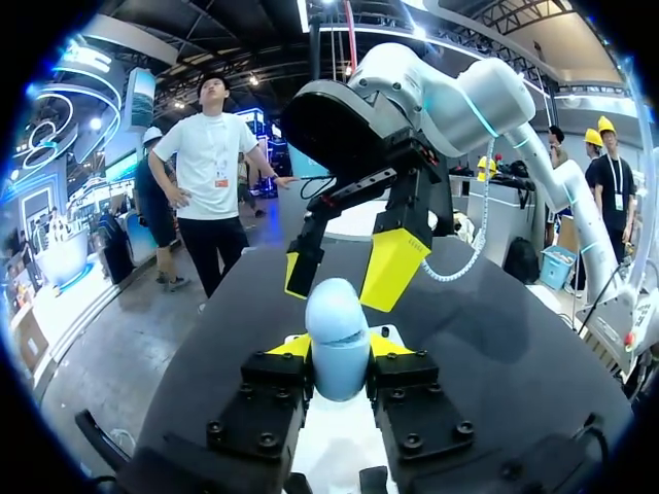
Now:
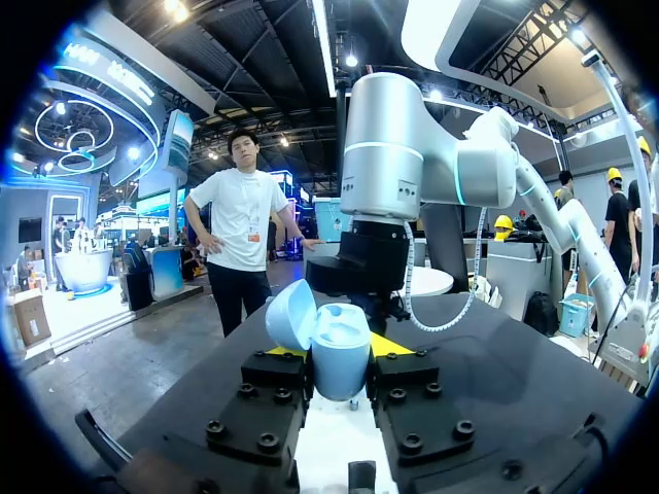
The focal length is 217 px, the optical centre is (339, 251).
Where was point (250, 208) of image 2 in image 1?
[217, 152]
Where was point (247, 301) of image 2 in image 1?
[222, 248]
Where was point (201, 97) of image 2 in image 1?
[162, 50]
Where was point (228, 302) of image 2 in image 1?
[203, 255]
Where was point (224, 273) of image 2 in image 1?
[195, 225]
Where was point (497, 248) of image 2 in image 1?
[480, 188]
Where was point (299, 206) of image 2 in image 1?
[271, 142]
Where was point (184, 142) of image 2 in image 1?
[147, 98]
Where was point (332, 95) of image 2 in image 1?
[305, 30]
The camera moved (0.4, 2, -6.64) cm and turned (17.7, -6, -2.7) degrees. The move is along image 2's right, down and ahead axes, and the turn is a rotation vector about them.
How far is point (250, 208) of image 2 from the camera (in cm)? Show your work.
Same point in image 1: (217, 152)
Lens distortion: too large to triangulate
Depth ≈ 106.3 cm
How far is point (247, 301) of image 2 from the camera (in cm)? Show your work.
Same point in image 1: (222, 248)
Lens distortion: too large to triangulate
Depth ≈ 113.0 cm
